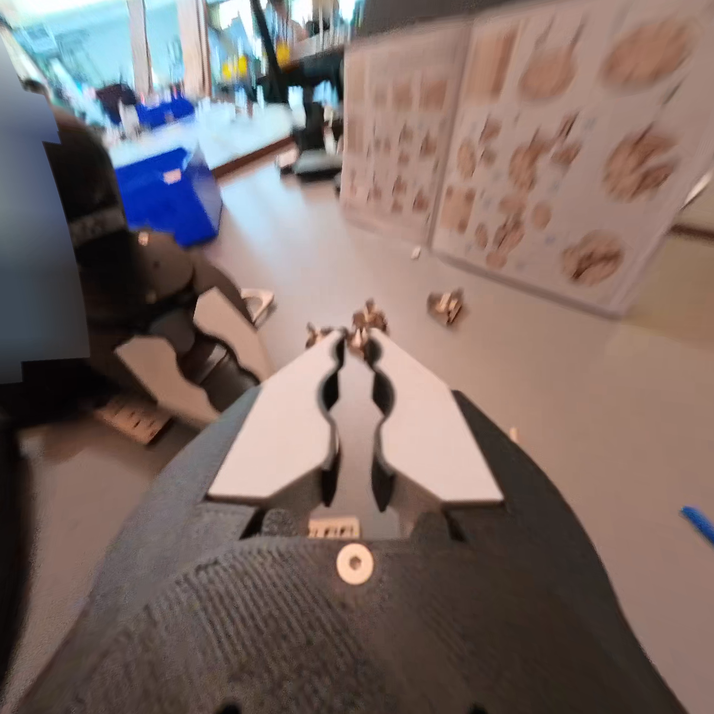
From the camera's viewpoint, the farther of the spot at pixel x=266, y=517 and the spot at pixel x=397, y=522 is the spot at pixel x=397, y=522.
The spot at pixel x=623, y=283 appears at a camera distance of 21.0 cm.
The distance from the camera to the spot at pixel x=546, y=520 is 6.0 cm.
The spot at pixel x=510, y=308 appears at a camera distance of 25.3 cm.
